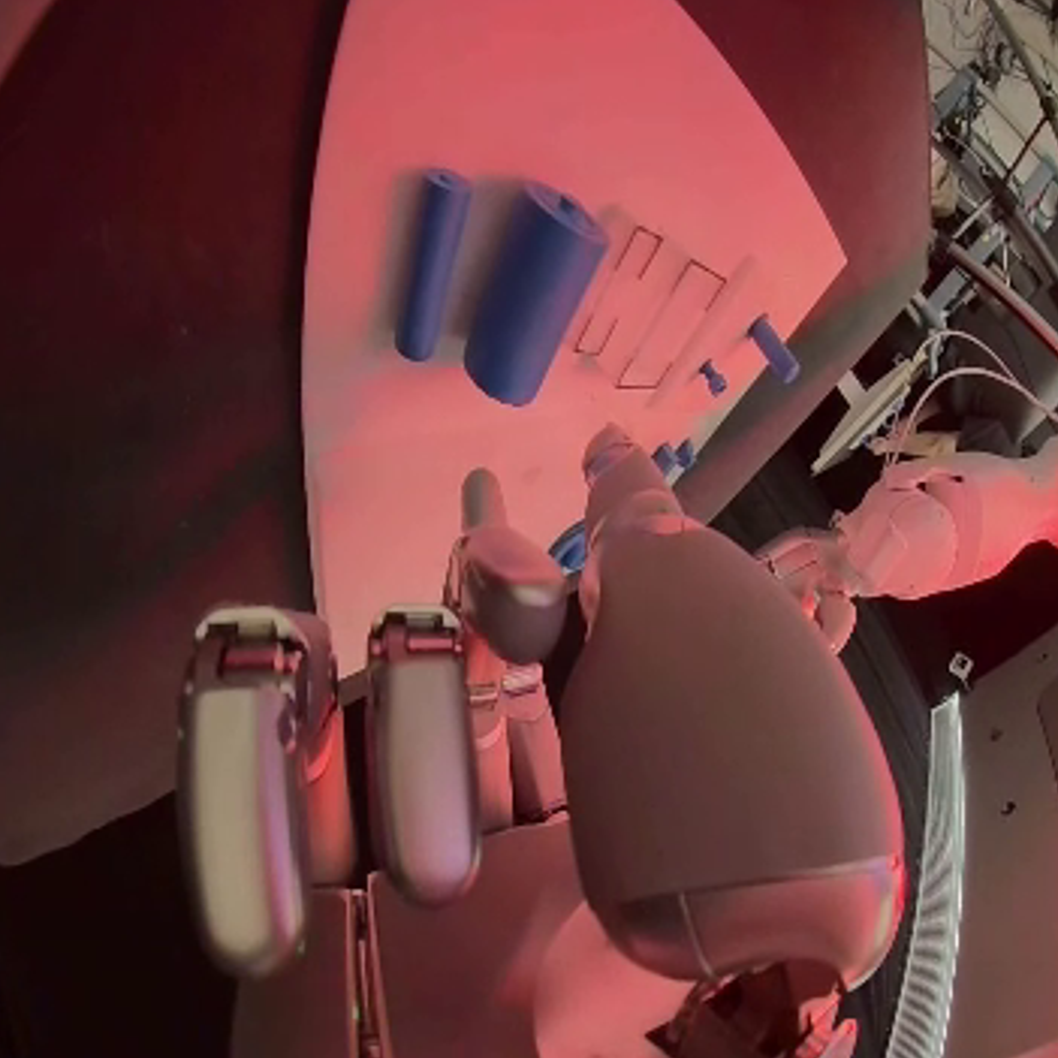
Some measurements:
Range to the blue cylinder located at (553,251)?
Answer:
10.9 cm.
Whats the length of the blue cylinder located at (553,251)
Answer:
6.2 cm.
